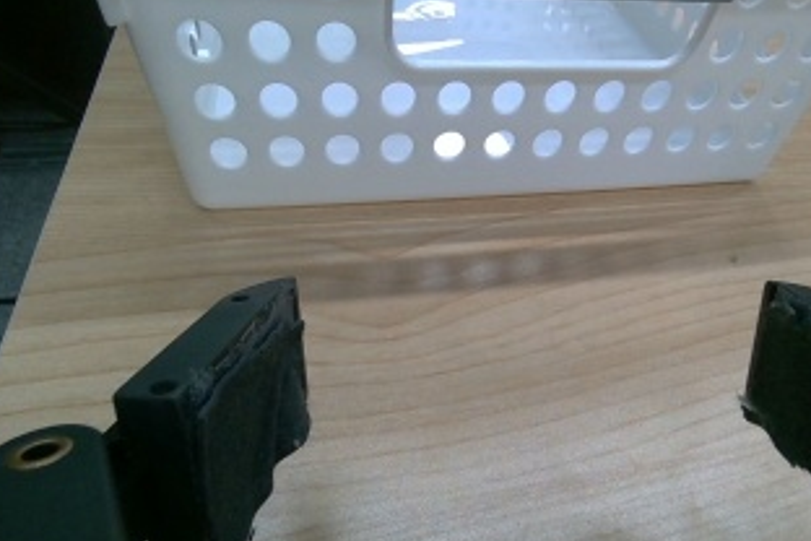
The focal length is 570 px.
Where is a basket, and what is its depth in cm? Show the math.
Pixel: (479, 107)
Endpoints: (157, 98), (809, 98)
Size in pixels = 809 - 157 = 652 px
Real size: about 18.9 cm
Distance from the camera = focal length * real size / size in pixels = 570 * 18.9 / 652 = 16.5 cm
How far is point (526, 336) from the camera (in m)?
0.15
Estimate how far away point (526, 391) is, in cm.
13.7
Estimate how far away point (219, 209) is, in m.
0.17
